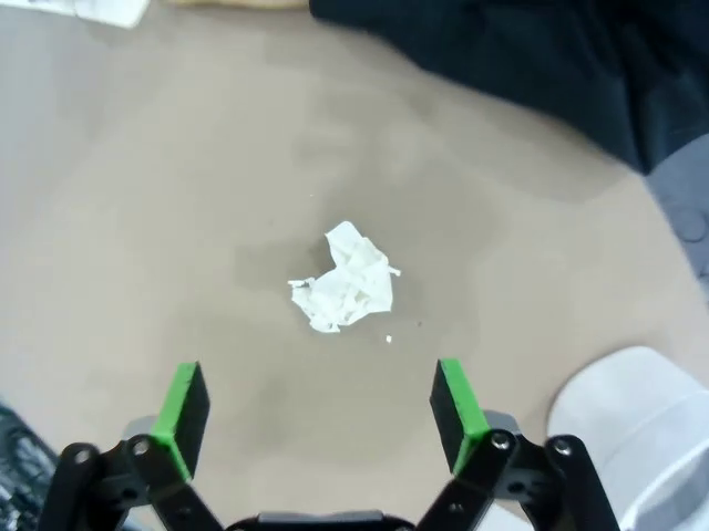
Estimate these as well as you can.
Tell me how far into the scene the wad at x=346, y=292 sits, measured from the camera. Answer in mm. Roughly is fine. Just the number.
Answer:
276
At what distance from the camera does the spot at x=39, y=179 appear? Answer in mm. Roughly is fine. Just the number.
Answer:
259
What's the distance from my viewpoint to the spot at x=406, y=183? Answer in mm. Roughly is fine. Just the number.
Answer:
259
